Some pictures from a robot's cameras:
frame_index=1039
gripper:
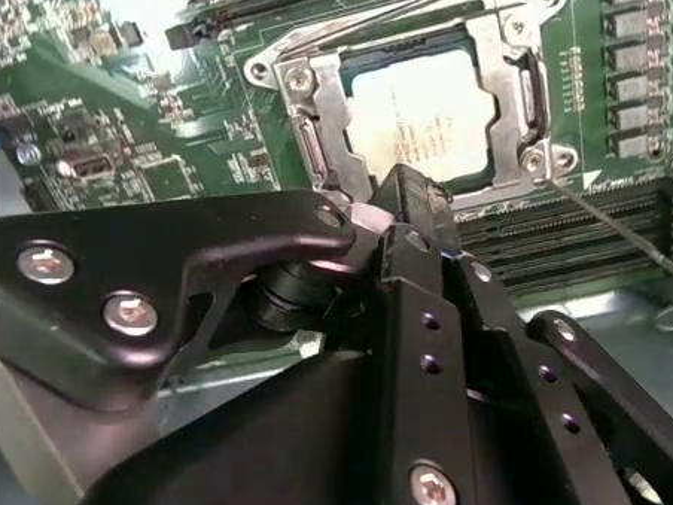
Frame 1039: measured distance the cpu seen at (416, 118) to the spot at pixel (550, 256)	8.0 centimetres.
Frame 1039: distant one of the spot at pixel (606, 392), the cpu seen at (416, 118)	The cpu seen at (416, 118).
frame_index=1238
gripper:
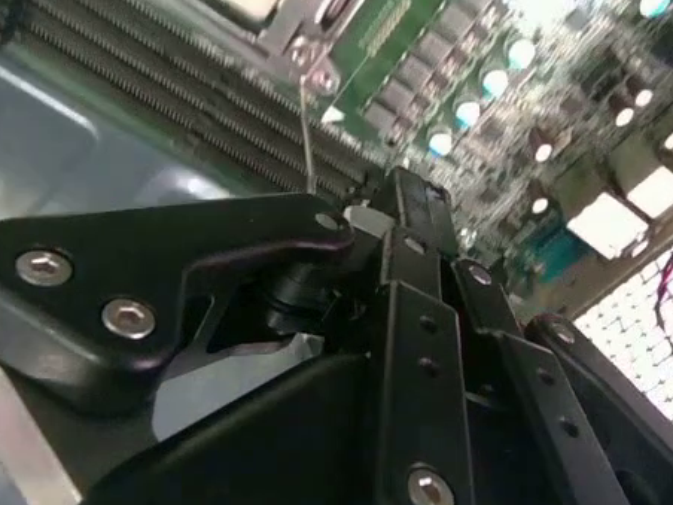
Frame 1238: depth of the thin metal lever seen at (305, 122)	21.8 centimetres.
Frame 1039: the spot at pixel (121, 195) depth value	22.0 centimetres.
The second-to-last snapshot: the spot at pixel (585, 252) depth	22.3 centimetres.
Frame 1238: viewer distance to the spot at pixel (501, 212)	23.1 centimetres.
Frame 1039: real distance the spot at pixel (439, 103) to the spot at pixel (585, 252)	8.7 centimetres.
